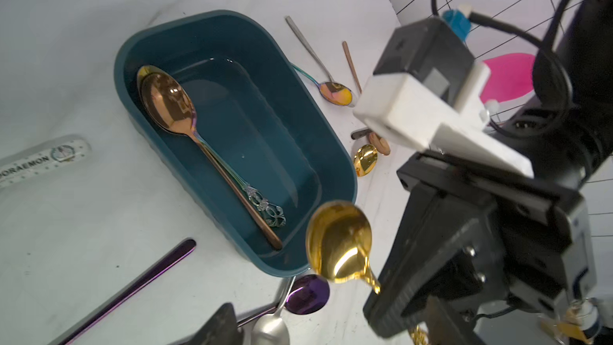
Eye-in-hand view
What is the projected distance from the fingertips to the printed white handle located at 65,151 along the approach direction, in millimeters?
132 millimeters.
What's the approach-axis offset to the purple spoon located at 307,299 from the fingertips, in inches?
5.7 inches.
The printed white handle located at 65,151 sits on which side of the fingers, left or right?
Hmm, left.
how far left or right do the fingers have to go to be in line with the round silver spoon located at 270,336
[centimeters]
I'd say 6.1 centimeters to the left.
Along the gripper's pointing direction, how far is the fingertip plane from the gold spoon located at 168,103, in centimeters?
About 17.0 centimeters.
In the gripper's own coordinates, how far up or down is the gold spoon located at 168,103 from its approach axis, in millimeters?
The up/down move of the end effector in its own frame that lines it up with the gold spoon located at 168,103 is 24 millimeters up.
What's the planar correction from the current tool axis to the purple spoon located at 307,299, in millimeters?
Shift 23 millimeters to the left and 185 millimeters down.
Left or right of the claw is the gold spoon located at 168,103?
Left, I think.
